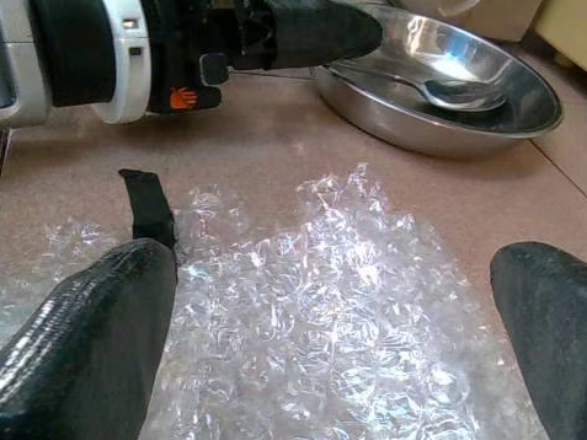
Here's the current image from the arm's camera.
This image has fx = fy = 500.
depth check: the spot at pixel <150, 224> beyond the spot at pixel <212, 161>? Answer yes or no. no
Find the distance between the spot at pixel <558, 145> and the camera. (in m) 0.308
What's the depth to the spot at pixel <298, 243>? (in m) 0.178
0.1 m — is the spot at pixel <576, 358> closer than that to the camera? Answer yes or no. yes
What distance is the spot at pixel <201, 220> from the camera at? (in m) 0.189
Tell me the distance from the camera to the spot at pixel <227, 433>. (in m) 0.105
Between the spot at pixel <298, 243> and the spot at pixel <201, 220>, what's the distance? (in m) 0.040
